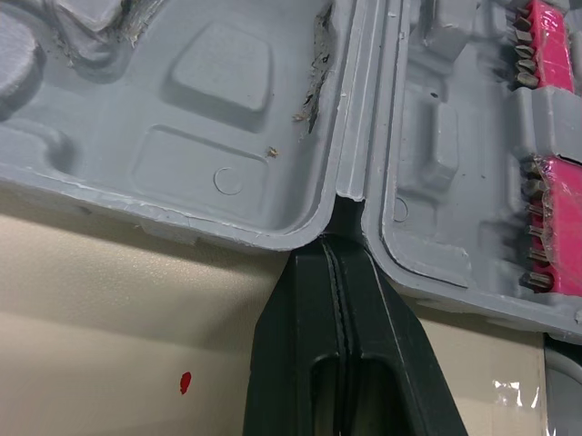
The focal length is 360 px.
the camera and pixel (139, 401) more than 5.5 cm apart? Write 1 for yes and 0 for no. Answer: 1
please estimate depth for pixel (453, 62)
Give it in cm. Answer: 13 cm
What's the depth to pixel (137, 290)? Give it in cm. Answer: 8 cm
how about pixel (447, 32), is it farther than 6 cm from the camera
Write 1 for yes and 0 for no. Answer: 1
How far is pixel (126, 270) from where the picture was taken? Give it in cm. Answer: 8 cm
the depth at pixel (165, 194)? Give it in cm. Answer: 9 cm
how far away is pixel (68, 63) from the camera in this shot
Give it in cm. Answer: 9 cm
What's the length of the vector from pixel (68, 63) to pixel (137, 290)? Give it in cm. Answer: 6 cm
